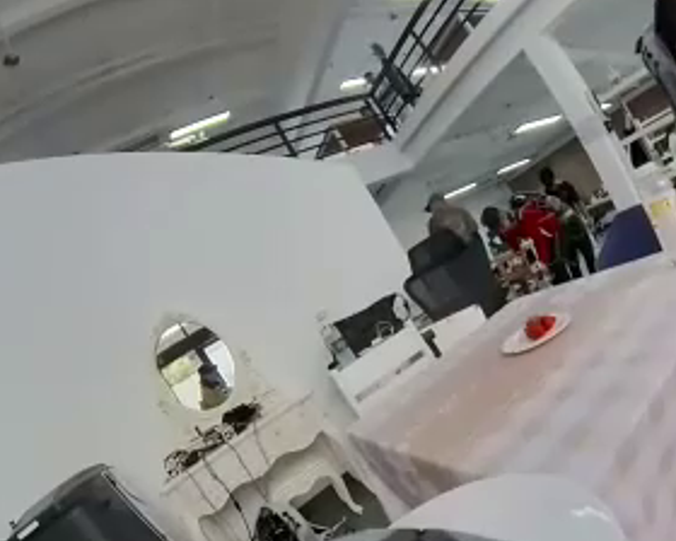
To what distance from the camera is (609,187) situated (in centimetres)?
264.0

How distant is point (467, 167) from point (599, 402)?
5.517 m

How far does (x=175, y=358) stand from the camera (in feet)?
7.109

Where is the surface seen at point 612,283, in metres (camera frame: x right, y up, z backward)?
(0.571, -0.006, -0.639)

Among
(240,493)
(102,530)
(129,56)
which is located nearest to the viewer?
(102,530)

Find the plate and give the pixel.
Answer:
(522, 510)

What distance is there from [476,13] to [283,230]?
3.188 meters

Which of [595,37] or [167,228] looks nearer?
[167,228]

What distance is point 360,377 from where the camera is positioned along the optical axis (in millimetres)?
1175

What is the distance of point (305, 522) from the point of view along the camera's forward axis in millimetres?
1553

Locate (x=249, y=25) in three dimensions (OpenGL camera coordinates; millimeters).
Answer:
(-1347, 3487, -5019)

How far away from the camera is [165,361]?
214.3 cm

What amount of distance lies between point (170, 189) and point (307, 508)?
217.3 centimetres

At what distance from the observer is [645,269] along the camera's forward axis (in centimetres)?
58.7

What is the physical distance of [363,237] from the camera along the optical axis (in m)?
2.785

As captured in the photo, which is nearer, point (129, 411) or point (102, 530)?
point (102, 530)

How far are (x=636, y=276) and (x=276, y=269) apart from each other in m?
2.168

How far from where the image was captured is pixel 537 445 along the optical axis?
1.018 feet
